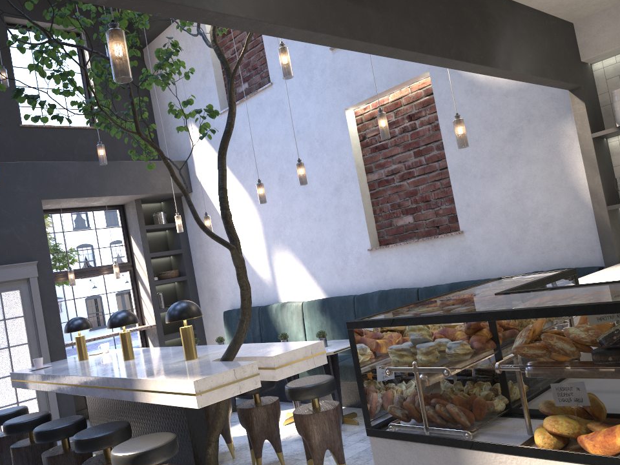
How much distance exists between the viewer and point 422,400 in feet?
6.63

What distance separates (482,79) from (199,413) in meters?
3.73

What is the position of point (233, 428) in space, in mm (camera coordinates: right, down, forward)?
(-811, 2077, 6035)

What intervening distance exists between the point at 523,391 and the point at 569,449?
0.20m

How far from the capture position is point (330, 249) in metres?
6.80

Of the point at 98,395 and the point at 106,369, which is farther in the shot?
the point at 106,369

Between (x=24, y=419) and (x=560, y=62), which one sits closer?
(x=560, y=62)

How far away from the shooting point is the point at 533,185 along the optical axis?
495 centimetres

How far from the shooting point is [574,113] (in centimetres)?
436

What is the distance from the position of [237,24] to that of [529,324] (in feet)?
4.92

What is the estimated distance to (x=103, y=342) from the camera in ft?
27.2

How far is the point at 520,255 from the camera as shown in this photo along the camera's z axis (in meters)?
5.09

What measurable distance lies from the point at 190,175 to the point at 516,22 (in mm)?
6045

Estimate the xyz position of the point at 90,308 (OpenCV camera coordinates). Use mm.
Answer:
(-3187, 1100, 8261)

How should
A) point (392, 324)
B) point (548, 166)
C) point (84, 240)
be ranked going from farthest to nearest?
1. point (84, 240)
2. point (548, 166)
3. point (392, 324)

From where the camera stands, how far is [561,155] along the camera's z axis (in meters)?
4.75

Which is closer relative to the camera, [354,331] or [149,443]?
[354,331]

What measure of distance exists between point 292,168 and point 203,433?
386cm

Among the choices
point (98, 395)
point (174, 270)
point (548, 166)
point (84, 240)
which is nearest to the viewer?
point (98, 395)

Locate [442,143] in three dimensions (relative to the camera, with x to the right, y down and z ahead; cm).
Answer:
(132, -89, 574)

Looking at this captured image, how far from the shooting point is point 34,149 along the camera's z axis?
810 centimetres

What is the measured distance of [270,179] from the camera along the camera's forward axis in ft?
24.6

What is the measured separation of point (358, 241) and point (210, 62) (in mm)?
3651
